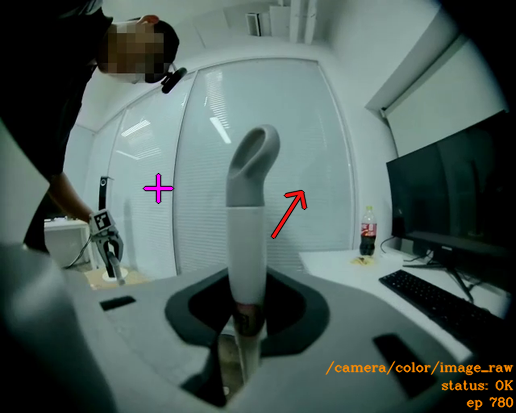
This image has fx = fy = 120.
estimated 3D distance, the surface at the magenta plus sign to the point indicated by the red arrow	963 millimeters
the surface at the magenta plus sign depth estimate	751 millimeters
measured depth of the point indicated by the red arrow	645 millimeters
